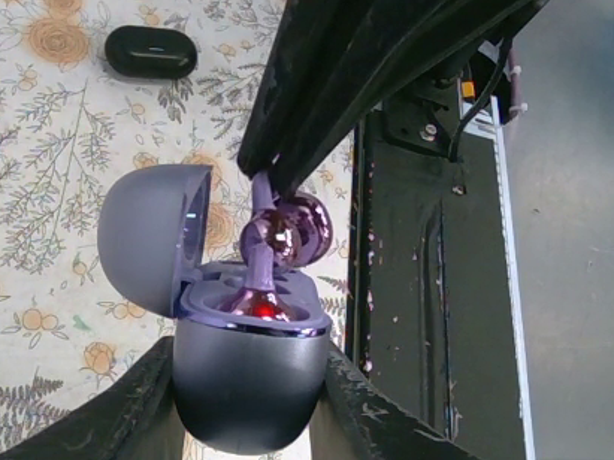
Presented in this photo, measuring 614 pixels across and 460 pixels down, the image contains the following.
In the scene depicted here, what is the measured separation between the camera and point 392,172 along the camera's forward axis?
51.8 centimetres

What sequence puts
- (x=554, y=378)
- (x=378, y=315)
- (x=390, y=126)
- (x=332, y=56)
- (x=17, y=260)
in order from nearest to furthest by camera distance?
(x=332, y=56) → (x=17, y=260) → (x=378, y=315) → (x=554, y=378) → (x=390, y=126)

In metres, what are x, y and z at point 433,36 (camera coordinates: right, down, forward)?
(0.024, -0.037, 0.130)

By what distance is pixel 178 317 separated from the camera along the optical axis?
10.6 cm

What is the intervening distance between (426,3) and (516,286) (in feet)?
1.421

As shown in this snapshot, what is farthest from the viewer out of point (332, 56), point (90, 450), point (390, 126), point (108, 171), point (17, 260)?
point (390, 126)

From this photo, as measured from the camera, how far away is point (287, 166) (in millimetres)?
134

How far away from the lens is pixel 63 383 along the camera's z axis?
0.346m

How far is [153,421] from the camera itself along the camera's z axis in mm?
99

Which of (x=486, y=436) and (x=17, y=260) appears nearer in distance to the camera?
(x=17, y=260)

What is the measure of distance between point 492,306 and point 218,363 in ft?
1.374

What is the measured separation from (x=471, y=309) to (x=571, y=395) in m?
0.097

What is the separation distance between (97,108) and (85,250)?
0.111 metres

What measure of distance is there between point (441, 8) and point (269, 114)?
37 millimetres

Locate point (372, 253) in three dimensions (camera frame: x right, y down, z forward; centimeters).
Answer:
(4.7, 1.7, 47.3)

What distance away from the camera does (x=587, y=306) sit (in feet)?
1.740

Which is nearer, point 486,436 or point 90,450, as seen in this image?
point 90,450

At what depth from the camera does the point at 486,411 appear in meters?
0.443

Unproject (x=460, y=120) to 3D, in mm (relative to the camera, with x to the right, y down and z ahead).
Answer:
(131, -93, 572)

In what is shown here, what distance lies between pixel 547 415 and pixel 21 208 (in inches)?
15.17

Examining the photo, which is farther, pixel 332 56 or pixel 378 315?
pixel 378 315

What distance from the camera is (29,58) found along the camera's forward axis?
43.9 centimetres

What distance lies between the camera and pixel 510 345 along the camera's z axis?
47.9 cm
